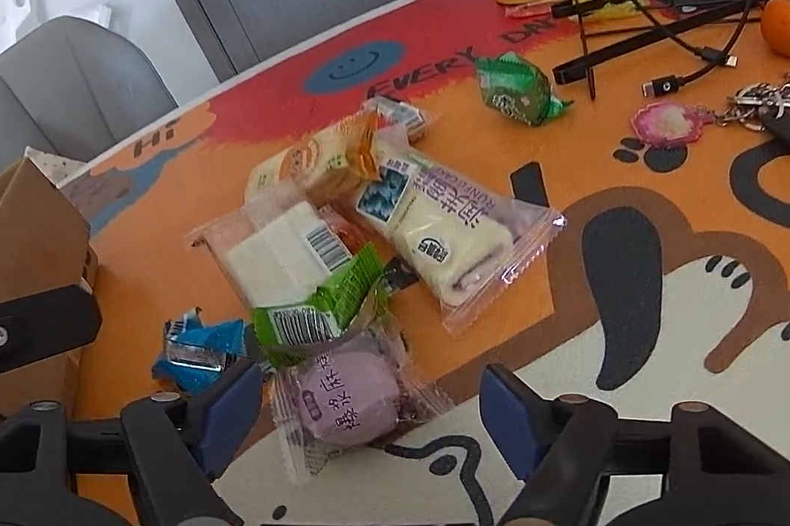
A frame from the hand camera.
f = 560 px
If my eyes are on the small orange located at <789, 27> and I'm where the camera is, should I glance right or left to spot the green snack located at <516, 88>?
left
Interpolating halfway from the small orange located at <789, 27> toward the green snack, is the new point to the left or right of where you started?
left
